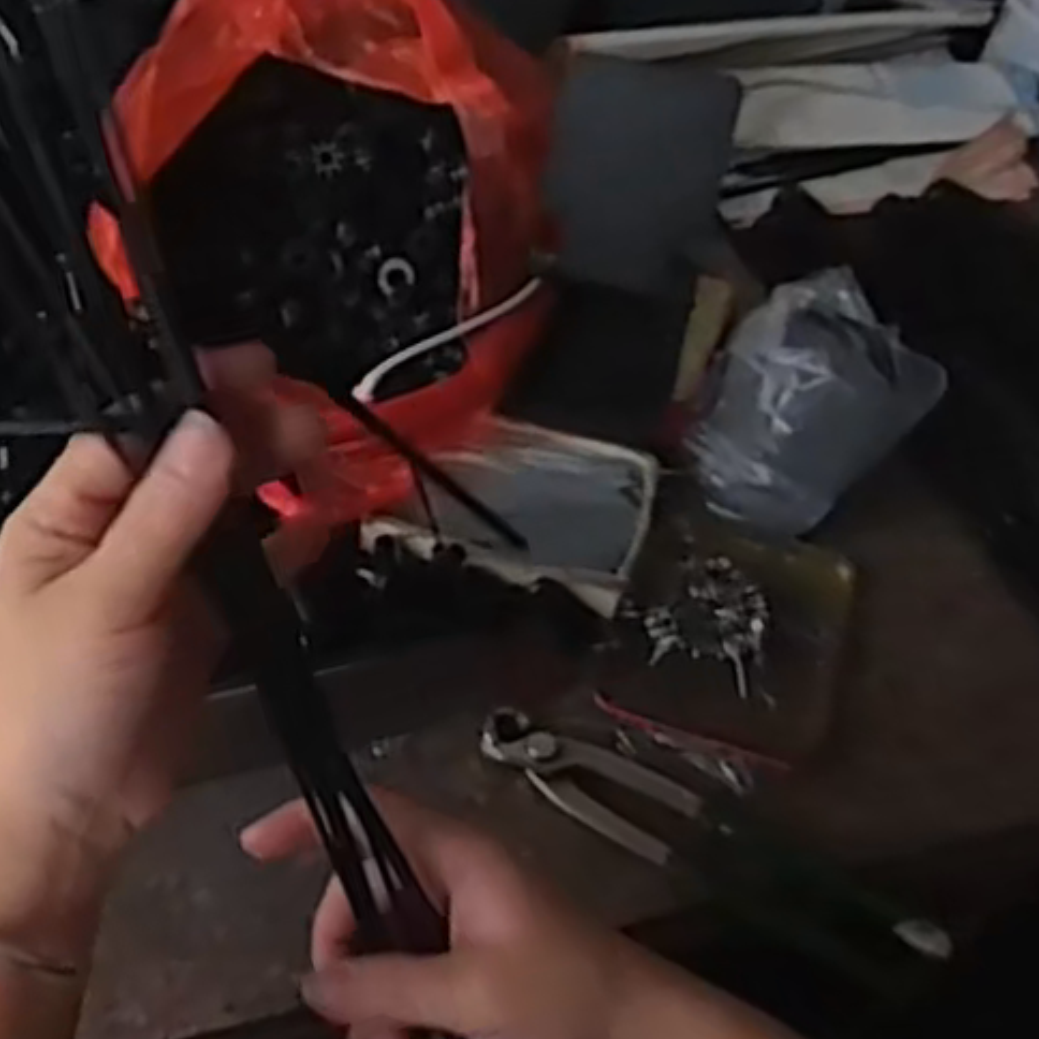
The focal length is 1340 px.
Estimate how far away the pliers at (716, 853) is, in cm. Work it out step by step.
Edges: (494, 711), (933, 975)
Physical size across the line of sight ≈ 21.3 cm
Size in pixels = √((933 − 494)² + (975 − 711)²) = 512 px
Distance from the camera = focal length × physical size / size in pixels = 1340 × 21.3 / 512 = 55.7 cm
